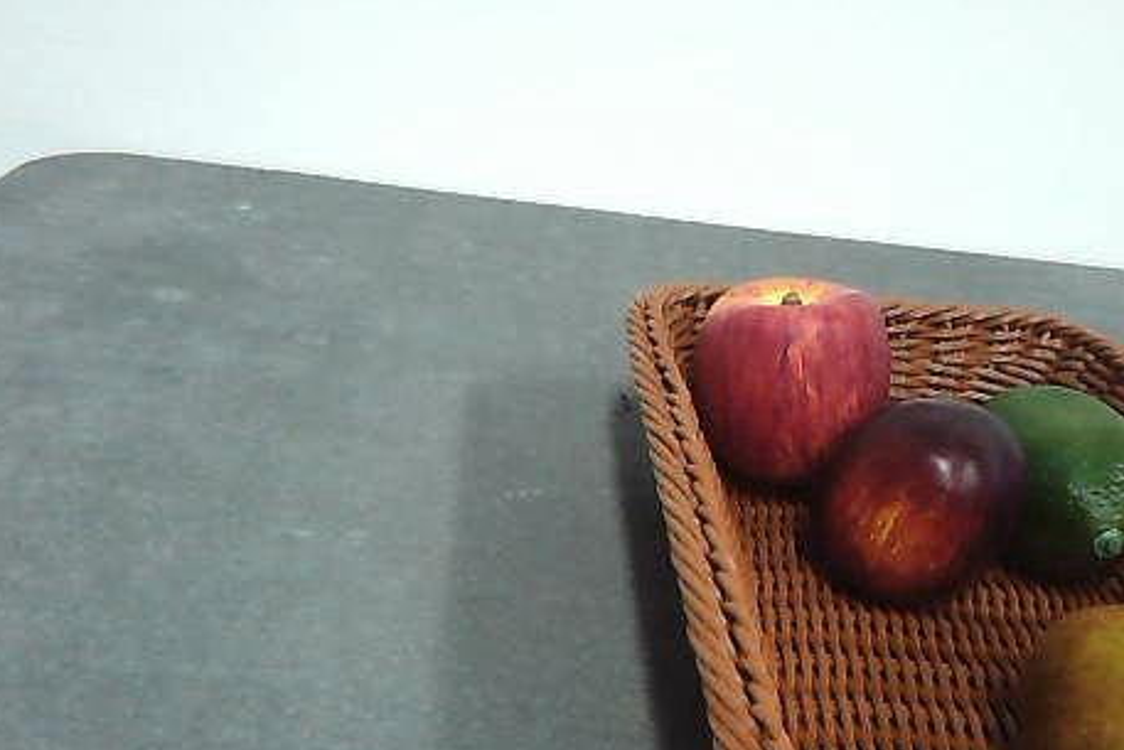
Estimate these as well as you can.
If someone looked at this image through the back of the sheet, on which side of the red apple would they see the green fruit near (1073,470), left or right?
left
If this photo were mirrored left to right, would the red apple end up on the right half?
no
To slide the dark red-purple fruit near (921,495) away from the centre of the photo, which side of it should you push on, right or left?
left
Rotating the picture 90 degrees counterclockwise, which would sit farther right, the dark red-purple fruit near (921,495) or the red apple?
the dark red-purple fruit
